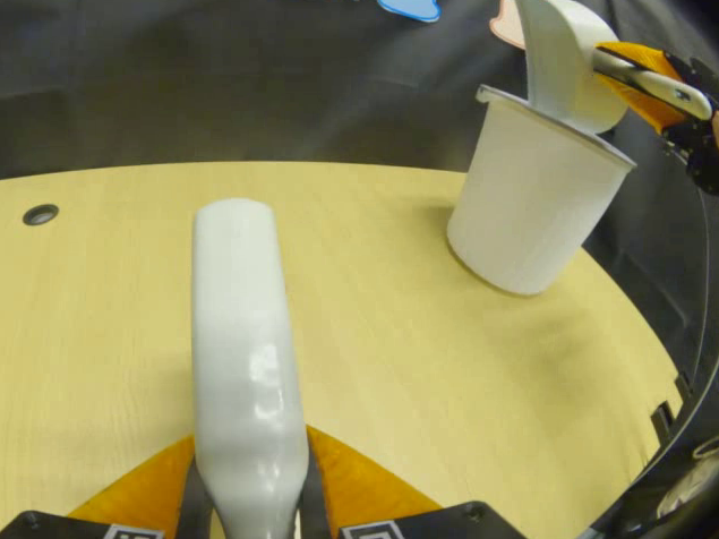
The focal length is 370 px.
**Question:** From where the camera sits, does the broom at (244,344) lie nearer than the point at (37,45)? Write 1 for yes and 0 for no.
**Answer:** 1

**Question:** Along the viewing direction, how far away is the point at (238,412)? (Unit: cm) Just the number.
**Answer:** 10

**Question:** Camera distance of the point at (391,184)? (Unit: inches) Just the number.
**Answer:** 22

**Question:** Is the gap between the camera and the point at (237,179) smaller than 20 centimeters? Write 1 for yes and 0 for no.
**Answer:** 0

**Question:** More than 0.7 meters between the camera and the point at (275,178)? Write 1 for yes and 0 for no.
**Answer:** 0

